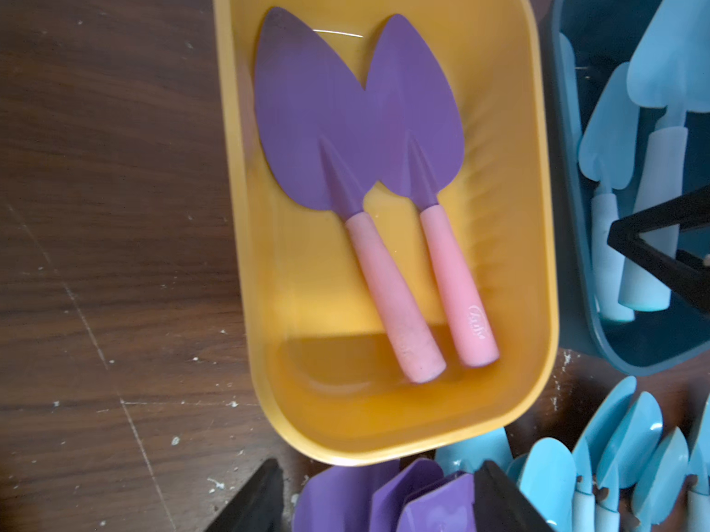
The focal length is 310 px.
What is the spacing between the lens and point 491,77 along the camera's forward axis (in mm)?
195

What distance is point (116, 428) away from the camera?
0.17 metres

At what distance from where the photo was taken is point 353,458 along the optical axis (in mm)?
135

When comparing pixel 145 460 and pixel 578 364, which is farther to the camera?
pixel 578 364

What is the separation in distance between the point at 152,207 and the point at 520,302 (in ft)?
0.74

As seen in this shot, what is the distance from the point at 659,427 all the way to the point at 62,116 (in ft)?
1.61

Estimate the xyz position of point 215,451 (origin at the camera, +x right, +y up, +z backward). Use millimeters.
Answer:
(-82, -103, -184)

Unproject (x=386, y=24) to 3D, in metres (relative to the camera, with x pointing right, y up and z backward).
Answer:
(0.021, 0.143, -0.201)

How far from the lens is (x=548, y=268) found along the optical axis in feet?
0.56

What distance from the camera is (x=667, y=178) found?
0.19m

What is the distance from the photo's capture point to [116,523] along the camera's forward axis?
6.70 inches

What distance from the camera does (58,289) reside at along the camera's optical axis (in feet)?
0.56

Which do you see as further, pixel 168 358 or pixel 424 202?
pixel 424 202

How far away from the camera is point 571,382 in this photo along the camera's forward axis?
259mm

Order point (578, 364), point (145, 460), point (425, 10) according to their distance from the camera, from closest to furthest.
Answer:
point (145, 460), point (425, 10), point (578, 364)

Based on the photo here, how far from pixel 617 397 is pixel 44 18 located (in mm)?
449

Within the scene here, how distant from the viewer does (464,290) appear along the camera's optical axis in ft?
0.63

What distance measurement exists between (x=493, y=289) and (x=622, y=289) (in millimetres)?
90

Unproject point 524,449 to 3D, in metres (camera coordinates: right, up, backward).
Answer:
(0.142, -0.143, -0.242)

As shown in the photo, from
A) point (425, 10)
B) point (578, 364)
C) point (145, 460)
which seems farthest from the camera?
point (578, 364)

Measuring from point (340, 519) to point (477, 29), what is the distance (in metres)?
0.29

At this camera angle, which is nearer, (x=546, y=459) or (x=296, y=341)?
(x=296, y=341)

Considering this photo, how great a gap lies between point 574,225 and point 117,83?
275 mm
